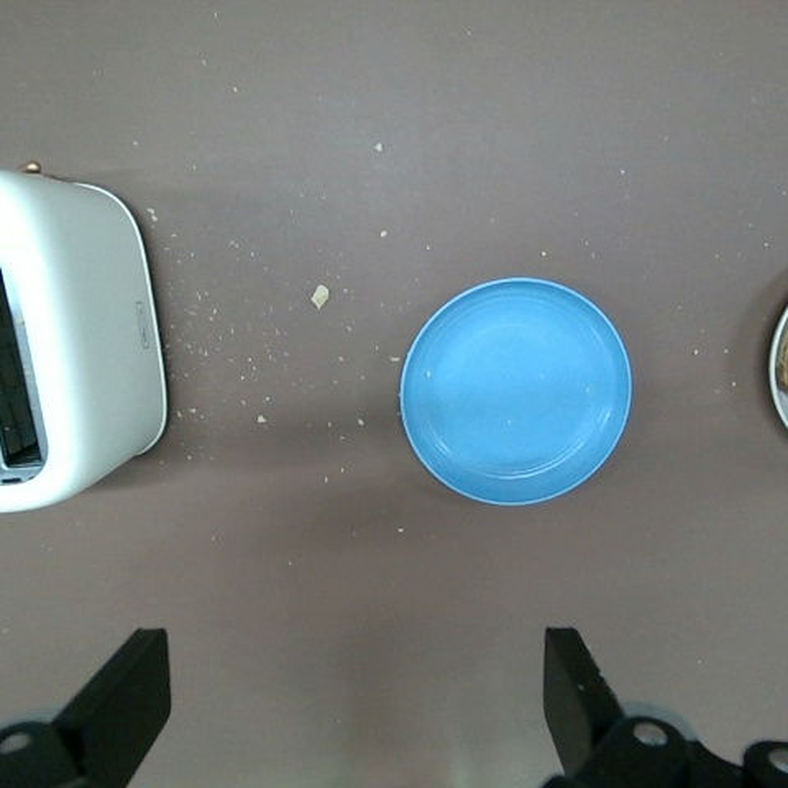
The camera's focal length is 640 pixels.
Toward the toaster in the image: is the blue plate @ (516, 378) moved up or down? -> Up.
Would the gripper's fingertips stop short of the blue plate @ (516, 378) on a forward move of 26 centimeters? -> Yes.
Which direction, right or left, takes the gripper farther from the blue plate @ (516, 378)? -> Left.
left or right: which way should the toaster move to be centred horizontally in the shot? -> Right.
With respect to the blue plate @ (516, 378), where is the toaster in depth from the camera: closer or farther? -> Closer.
